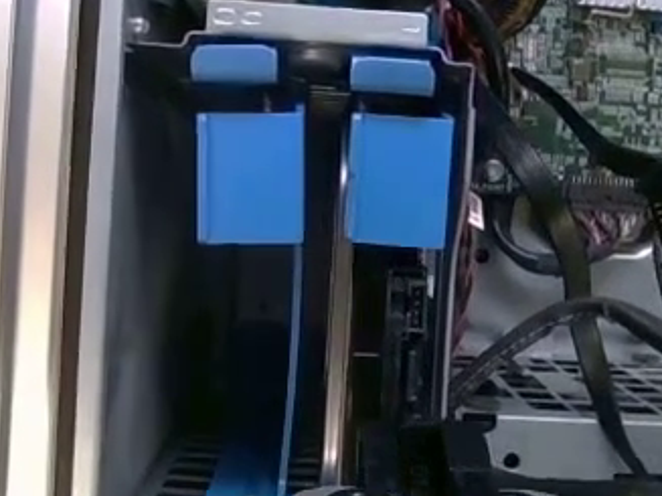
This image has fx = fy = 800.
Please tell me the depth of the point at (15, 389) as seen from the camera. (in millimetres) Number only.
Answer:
321
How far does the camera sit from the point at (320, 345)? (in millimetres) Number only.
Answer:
186
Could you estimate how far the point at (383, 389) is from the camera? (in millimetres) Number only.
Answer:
167
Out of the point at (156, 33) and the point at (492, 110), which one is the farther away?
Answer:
point at (492, 110)
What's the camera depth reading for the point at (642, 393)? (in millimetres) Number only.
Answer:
257
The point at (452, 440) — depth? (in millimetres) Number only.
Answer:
145
